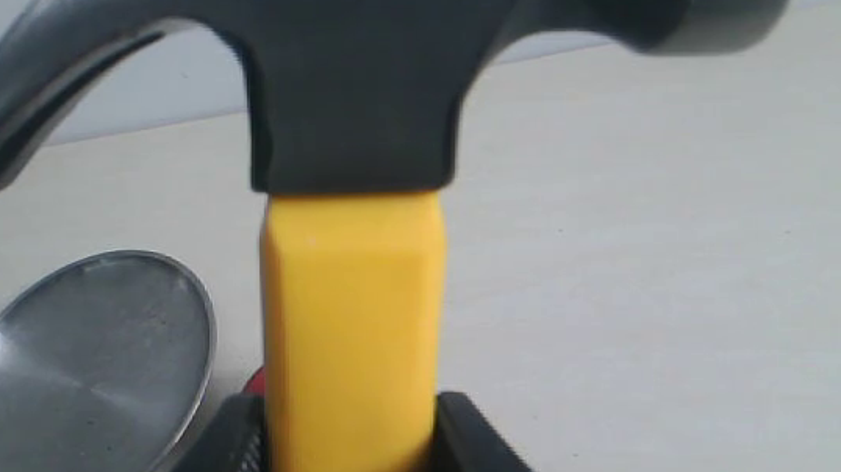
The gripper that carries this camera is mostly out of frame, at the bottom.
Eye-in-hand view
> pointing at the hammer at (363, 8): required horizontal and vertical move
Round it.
0 cm to the right; 7 cm up
